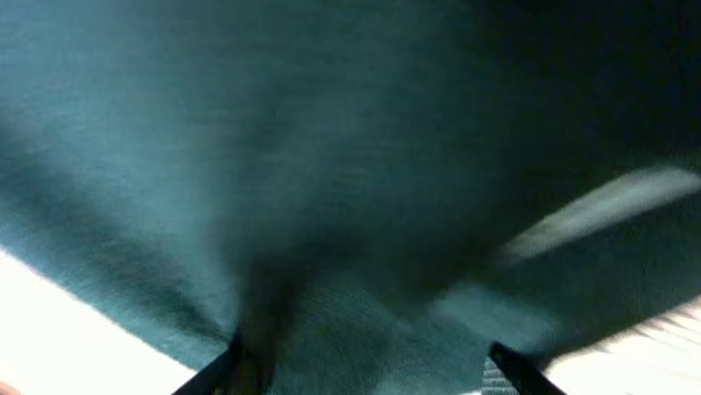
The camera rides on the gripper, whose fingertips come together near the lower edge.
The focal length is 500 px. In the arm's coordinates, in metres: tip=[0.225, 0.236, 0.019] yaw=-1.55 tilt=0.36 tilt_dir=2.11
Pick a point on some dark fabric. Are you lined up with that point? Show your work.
Dark fabric: pixel (290, 102)
Spot straight below the gripper: (405, 279)
Error right in the image ≈ -0.026 m
Error up in the image ≈ 0.041 m
Image right, in the arm's axes = (cos(yaw), sin(yaw)) = (cos(-1.55), sin(-1.55)) = (0.021, -1.000)
Image up, in the arm's axes = (-sin(yaw), cos(yaw)) = (1.000, 0.021)
Move = error right · image right + error up · image up = -0.026 · (0.021, -1.000) + 0.041 · (1.000, 0.021) = (0.040, 0.027) m
Goal = tip + move = (0.225, 0.236) + (0.040, 0.027) = (0.265, 0.263) m
Distance to move = √(0.040² + 0.027²) = 0.048 m
Lined up (within 0.02 m)? 0.048 ≥ 0.02, so no
